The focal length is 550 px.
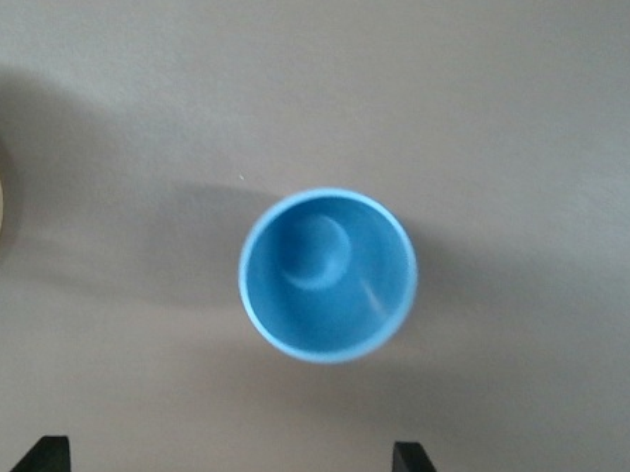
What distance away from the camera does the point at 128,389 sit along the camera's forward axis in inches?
13.86

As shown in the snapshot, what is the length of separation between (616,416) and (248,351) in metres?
0.250

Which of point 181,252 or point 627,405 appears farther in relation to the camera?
point 627,405

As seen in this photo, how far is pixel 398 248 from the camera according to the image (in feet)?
0.855

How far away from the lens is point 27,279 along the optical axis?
34.1 cm

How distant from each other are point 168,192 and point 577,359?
0.947 feet

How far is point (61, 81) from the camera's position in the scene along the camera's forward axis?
1.087ft

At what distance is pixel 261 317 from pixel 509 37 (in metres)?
0.232

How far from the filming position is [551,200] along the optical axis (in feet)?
1.179

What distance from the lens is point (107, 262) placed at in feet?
1.128

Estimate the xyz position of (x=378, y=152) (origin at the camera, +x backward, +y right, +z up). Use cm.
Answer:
(-34.9, 3.9, 5.1)

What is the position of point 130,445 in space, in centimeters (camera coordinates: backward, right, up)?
(-35.6, -12.6, -14.3)

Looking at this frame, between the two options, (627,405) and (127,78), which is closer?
(127,78)

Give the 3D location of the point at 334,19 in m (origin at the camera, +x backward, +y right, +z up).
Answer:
(-0.340, 0.011, 0.131)

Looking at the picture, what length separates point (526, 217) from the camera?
1.179 ft

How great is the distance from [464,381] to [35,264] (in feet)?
0.960

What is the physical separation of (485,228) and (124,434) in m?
0.275

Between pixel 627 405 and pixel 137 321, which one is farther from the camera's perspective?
pixel 627 405

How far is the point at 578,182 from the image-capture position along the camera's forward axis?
0.360m

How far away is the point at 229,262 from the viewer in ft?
1.146

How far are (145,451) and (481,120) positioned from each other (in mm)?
308
